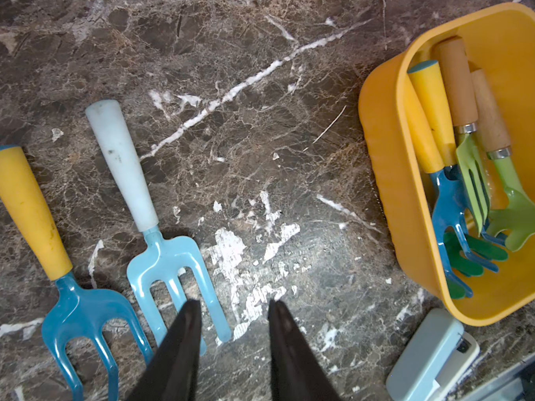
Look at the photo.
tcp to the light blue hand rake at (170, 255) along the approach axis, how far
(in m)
0.110 metres.
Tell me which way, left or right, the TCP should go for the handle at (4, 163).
Left.
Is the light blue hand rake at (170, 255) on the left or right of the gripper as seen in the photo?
Left.
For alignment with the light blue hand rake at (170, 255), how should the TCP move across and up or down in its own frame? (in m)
Left 0.055 metres and down 0.081 metres.
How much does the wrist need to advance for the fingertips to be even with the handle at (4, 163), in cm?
10.9 centimetres.
